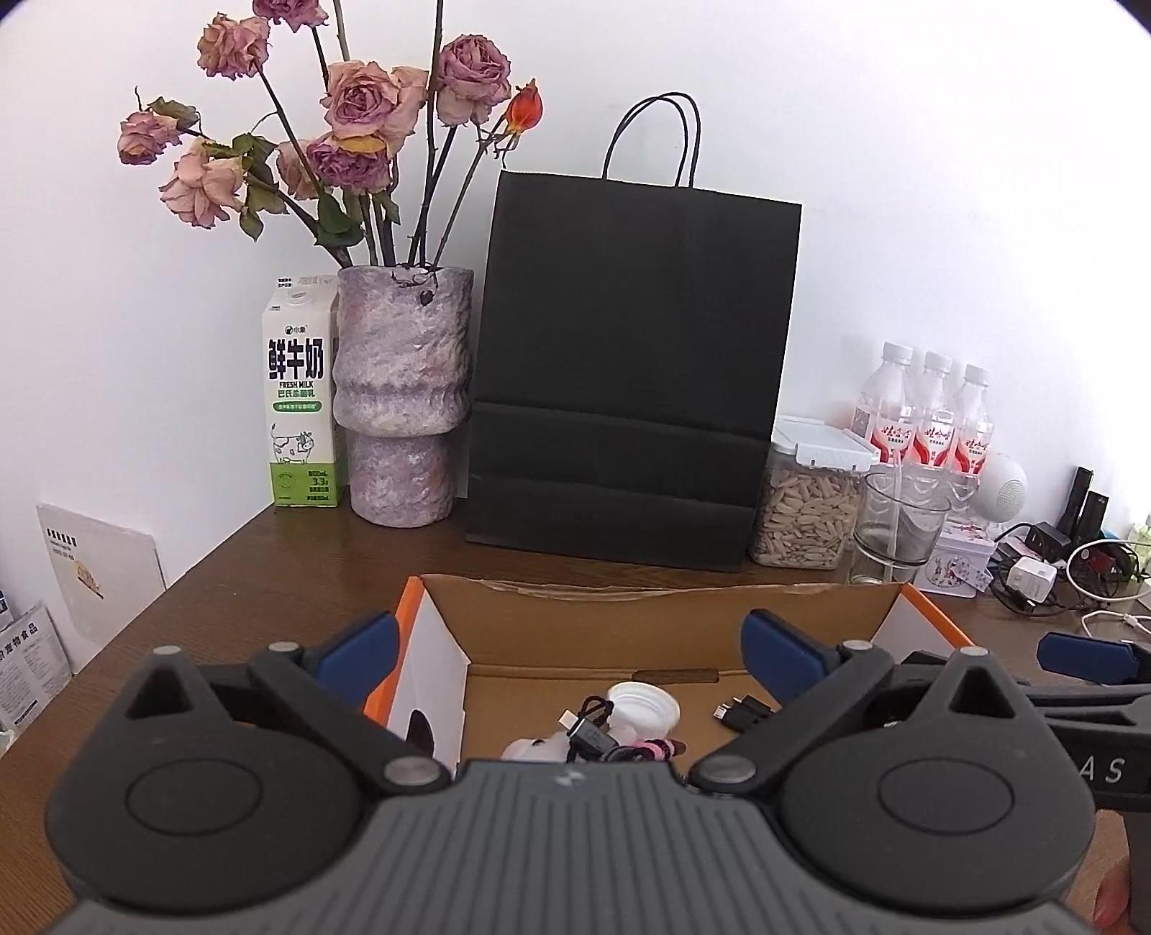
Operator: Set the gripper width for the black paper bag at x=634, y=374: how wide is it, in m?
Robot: 0.253 m
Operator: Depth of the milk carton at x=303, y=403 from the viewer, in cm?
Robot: 47.1 cm
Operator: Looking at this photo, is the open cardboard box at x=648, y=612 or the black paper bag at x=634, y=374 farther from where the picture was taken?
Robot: the black paper bag
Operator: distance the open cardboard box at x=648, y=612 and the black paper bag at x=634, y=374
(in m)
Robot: 0.204 m
